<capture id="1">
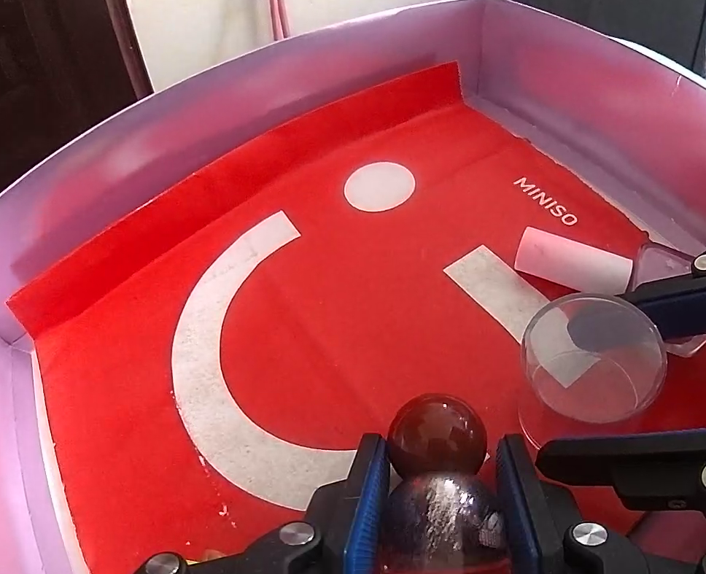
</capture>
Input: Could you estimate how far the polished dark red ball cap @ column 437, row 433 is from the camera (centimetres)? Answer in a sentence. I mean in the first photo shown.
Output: The camera is separated from the polished dark red ball cap @ column 437, row 433 by 10.2 centimeters.
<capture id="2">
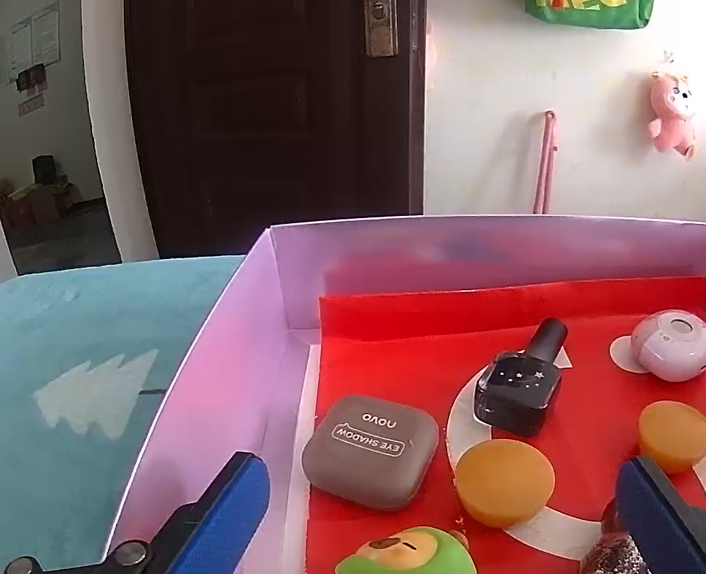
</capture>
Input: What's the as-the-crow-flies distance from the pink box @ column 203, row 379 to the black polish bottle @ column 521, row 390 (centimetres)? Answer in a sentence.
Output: In the real scene, the pink box @ column 203, row 379 and the black polish bottle @ column 521, row 390 are separated by 12.8 centimeters, point to point.
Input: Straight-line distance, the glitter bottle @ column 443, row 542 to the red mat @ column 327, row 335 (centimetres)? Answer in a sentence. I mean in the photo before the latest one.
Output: The glitter bottle @ column 443, row 542 and the red mat @ column 327, row 335 sit about 8.8 centimeters from each other.
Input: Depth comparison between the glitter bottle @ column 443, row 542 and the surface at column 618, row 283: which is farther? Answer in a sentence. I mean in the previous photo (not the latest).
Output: Ranking the glitter bottle @ column 443, row 542 and the surface at column 618, row 283 by depth, the farther comes out as the surface at column 618, row 283.
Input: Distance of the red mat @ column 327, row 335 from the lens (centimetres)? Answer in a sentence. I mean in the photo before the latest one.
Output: Seen from the camera, the red mat @ column 327, row 335 lies at a depth of 15.6 centimeters.
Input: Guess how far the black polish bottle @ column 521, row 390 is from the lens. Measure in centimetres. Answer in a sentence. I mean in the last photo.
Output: The black polish bottle @ column 521, row 390 sits 17.9 centimeters from the camera.
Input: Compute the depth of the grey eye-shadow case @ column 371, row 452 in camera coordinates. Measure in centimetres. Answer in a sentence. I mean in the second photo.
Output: Looking through the camera, the grey eye-shadow case @ column 371, row 452 is about 16.2 centimeters away.
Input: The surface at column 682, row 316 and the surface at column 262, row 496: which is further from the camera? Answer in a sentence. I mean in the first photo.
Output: Of the pair the surface at column 682, row 316 and the surface at column 262, row 496, the one farther out is the surface at column 262, row 496.
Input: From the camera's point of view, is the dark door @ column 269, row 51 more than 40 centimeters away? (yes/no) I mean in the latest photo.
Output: Yes.
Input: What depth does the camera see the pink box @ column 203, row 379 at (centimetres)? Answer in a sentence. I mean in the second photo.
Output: The pink box @ column 203, row 379 has a depth from the camera of 15.2 centimeters.
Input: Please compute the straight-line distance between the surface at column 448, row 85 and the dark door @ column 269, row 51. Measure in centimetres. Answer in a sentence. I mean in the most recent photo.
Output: The vector from the surface at column 448, row 85 to the dark door @ column 269, row 51 has a length of 46.4 centimeters.
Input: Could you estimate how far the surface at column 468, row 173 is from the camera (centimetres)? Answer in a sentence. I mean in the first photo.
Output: The surface at column 468, row 173 sits 19.7 centimeters from the camera.
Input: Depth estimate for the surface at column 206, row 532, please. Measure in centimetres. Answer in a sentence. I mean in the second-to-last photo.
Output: The camera sees the surface at column 206, row 532 at a depth of 11.7 centimeters.
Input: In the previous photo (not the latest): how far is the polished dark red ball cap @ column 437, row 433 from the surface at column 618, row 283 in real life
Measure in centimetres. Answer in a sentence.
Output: As the crow flies, the surface at column 618, row 283 to the polished dark red ball cap @ column 437, row 433 is 8.4 centimeters.
